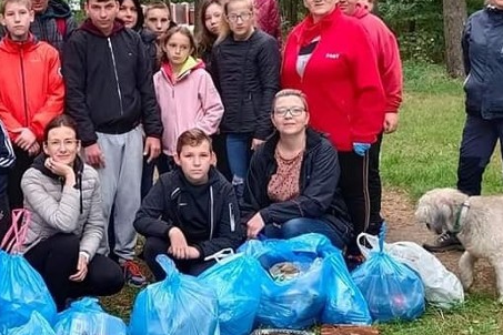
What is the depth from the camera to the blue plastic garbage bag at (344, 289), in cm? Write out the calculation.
Edge pixels: (340, 251), (340, 325)
Real span across the view ≈ 36.8 cm
Span in the image = 325 - 251 = 74 px
Focal length ≈ 800 px
Distance = focal length × real span / span in the image = 800 × 36.8 / 74 = 397.8 cm
